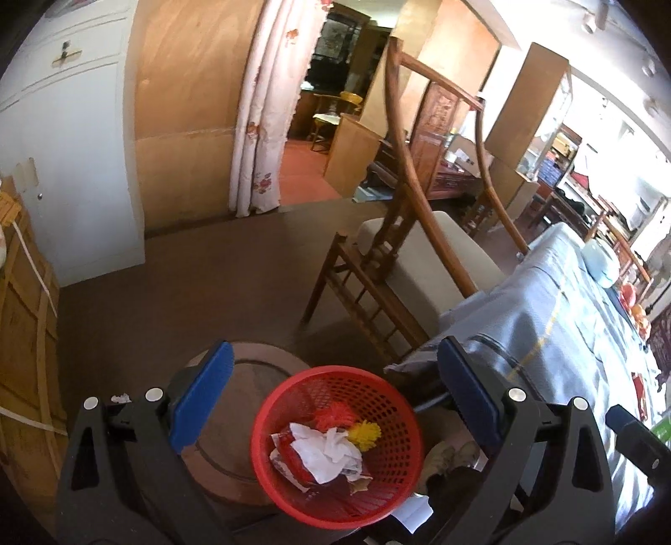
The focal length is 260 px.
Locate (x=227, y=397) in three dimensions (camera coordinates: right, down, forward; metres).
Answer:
(-0.191, 0.224, 0.383)

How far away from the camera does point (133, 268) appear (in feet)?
2.86

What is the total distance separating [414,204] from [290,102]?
1049mm

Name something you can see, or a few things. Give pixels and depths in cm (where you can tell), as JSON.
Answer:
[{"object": "red wrapper", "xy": [286, 447]}, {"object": "wooden chair", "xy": [377, 289], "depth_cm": 63.5}, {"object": "floral curtain", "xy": [260, 125], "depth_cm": 113.2}, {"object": "red basket", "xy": [289, 402], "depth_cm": 30.4}]

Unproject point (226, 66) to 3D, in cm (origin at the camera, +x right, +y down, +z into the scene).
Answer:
(-49.1, -90.5, 80.7)

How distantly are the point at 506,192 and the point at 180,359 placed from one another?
2630mm

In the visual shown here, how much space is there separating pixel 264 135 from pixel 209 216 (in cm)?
56.8

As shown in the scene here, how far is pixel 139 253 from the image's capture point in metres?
0.85

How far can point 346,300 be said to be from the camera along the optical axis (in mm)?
754

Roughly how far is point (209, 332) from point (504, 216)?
1.12 metres

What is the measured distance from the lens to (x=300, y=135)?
292.4 cm

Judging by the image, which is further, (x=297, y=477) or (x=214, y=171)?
(x=214, y=171)

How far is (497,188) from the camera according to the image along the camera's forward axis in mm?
1996

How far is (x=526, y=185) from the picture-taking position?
1.88m

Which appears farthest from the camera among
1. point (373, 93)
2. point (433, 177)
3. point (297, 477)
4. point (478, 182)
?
point (478, 182)

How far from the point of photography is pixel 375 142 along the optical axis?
1.74 meters

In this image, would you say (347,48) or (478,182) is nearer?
(478,182)

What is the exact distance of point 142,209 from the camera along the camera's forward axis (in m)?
1.04
